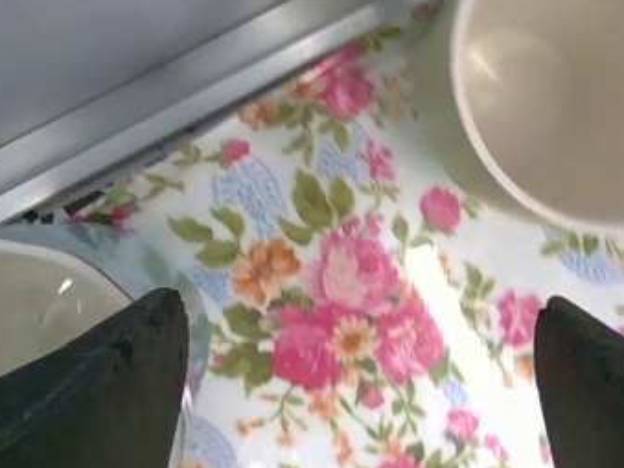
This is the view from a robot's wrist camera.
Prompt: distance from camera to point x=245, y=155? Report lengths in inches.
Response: 11.1

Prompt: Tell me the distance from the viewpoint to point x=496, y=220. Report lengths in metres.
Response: 0.284

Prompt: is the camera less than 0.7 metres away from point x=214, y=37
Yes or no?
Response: Yes

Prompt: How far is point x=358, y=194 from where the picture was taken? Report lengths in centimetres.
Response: 28.3

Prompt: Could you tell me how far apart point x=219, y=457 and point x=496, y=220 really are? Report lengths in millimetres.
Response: 131

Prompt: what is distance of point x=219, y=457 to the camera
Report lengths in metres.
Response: 0.290

